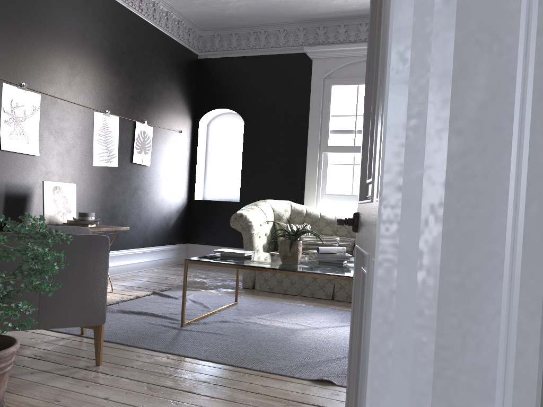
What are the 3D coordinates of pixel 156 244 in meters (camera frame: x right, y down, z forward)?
(-1.75, 0.48, 7.12)

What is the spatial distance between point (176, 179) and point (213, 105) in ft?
4.65

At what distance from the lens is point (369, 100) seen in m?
1.75

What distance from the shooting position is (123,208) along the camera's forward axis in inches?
249

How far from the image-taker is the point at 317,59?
280 inches

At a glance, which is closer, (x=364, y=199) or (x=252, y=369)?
(x=364, y=199)

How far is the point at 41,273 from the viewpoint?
2.31m

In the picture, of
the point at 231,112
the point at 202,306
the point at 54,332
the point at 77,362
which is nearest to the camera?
the point at 77,362

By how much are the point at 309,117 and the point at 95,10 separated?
10.6ft

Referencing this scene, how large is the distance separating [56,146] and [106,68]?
4.29 ft

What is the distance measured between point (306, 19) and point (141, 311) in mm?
5118

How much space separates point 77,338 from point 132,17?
458cm

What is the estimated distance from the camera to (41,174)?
5.02 metres

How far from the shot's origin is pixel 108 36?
586 cm

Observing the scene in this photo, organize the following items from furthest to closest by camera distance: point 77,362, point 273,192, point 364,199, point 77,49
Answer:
point 273,192
point 77,49
point 77,362
point 364,199

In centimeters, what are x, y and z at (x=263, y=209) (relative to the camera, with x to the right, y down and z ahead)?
(-10, -5, 627)

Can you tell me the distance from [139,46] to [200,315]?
404 cm

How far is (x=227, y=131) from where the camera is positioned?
26.7 ft

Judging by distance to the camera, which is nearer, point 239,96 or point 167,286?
point 167,286

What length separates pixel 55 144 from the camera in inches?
203

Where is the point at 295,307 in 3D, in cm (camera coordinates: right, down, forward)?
(25, 98, 486)

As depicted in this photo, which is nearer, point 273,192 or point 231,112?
point 273,192

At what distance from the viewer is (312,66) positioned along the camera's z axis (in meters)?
7.13
